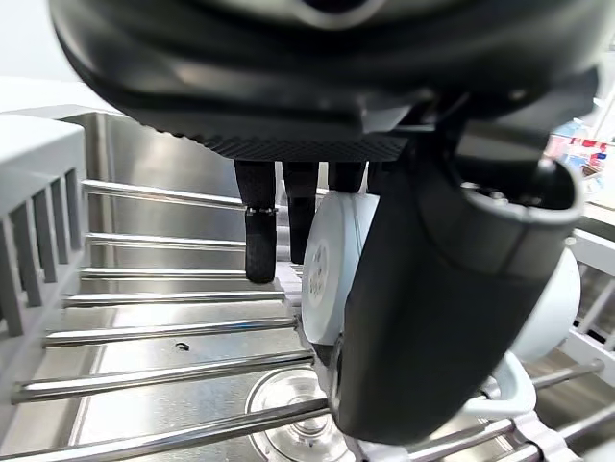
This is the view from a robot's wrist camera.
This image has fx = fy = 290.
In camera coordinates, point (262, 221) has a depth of 143 millimeters.
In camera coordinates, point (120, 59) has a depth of 44 millimeters.
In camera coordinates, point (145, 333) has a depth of 130 millimeters.
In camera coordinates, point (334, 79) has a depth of 46 millimeters.
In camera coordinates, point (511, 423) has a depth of 111 millimeters.
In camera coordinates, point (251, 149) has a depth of 75 millimeters.
